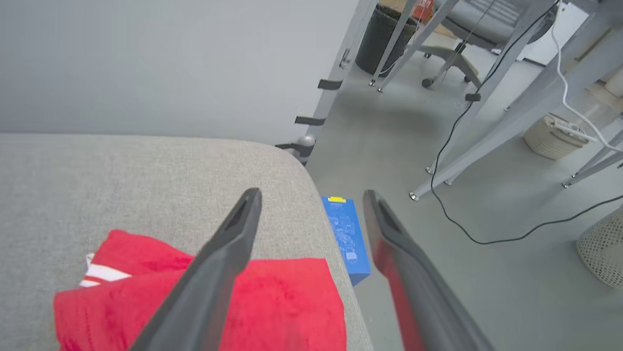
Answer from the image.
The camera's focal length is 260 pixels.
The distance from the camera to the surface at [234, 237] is 3.2 in.
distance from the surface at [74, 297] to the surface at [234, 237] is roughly 6.4 in
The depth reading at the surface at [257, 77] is 17.9 in.
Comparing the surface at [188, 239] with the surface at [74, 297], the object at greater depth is the surface at [188, 239].
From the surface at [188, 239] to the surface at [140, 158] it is 5.0 in.
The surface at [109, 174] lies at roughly 10.6 in from the camera.
